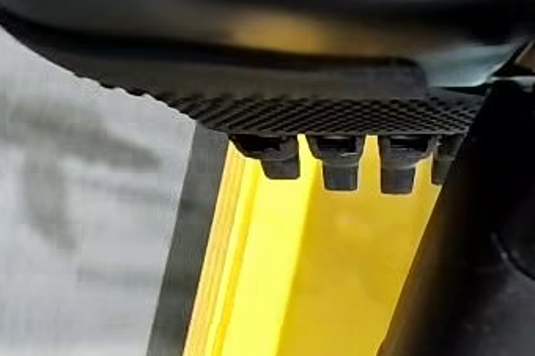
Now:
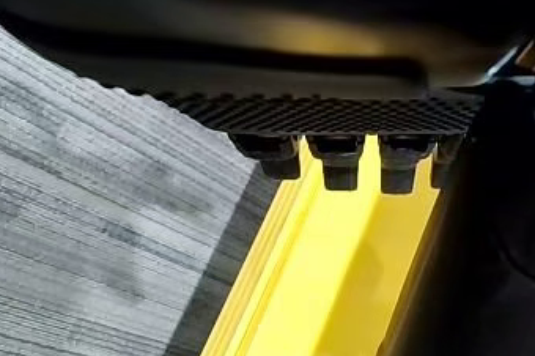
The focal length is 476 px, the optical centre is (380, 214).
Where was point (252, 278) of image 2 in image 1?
[227, 198]
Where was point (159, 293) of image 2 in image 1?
[139, 223]
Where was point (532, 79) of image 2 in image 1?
on the gripper
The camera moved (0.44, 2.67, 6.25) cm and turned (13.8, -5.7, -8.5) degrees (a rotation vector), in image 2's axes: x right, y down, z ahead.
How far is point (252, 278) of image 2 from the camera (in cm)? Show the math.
Match in image 1: (227, 198)
Lens distortion: small
With the camera's turn undone = (227, 198) rotated by (-13.8, 5.7, 8.5) degrees = (271, 294)
Parallax in x = 271 - 252 = 19 px
Pixels from centre = 271 - 380 = -109 px
Depth = (focal length * move right - pixels from centre * move ahead) / parallax = (476 * 0.44 - (-109) * 6.25) / 19 = (209.44 - (-681.25)) / 19 = 890.69 / 19 = 46.9 cm
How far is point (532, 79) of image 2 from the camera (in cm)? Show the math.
Match in image 1: it moves with the camera, so can't triangulate
Depth: about 6.2 cm
